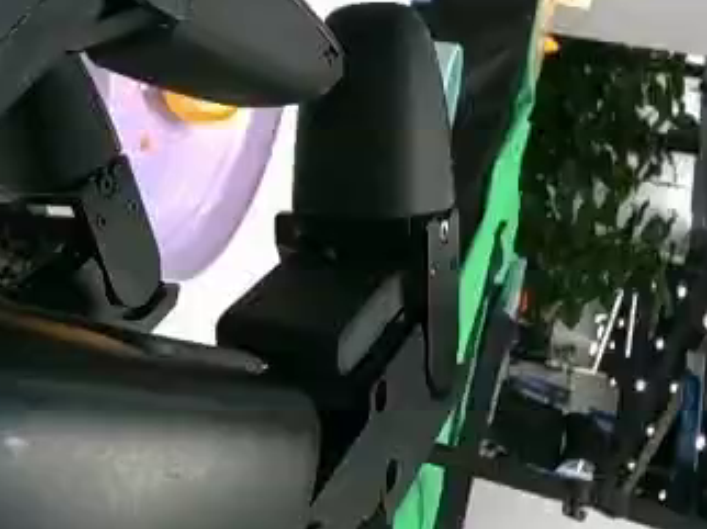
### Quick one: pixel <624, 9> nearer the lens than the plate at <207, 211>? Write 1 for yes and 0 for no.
0

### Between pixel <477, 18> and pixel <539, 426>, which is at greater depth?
Pixel <539, 426>.

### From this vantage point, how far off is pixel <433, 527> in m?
1.19 m.

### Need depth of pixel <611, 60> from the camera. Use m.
3.79 m.

